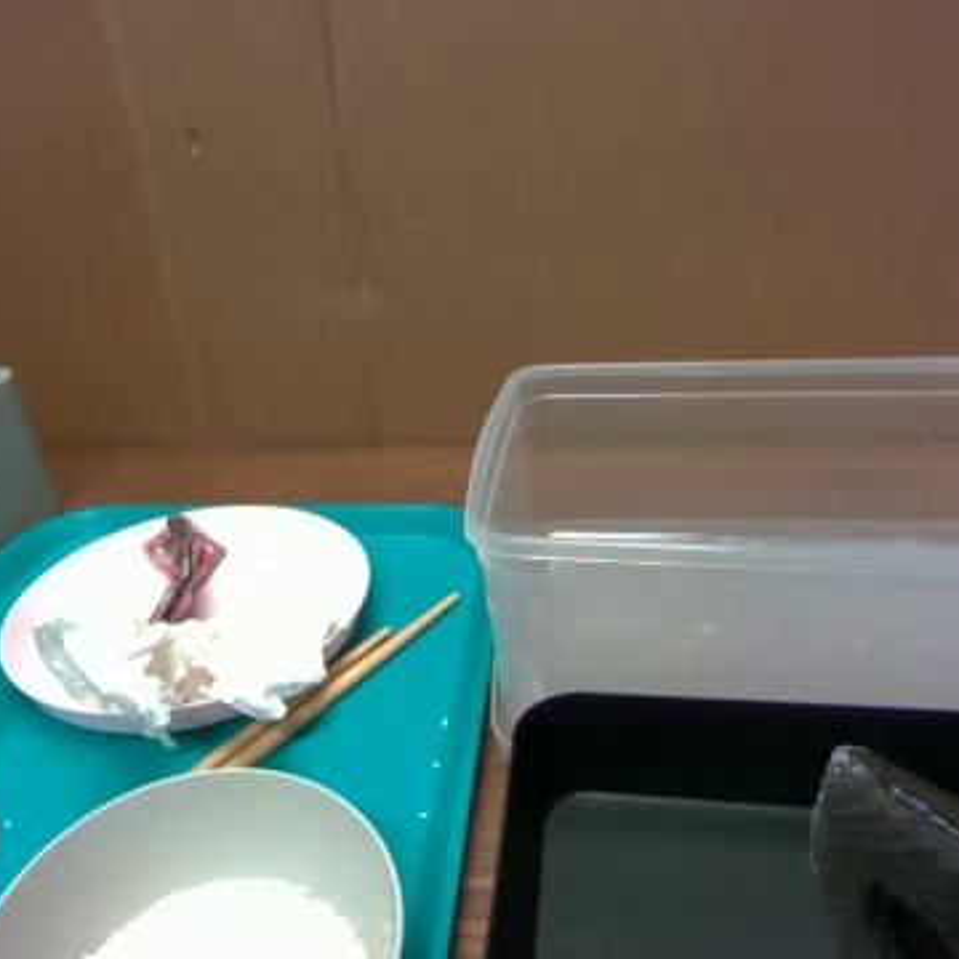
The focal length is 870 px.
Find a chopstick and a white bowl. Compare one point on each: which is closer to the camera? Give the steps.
Chopstick: pixel (355, 675), depth ≈ 39.9 cm
White bowl: pixel (230, 824), depth ≈ 28.9 cm
Compare the depths: 28.9 < 39.9
Closer: white bowl
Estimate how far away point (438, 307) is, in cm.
59.6
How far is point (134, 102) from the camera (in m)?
0.574
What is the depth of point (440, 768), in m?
0.345
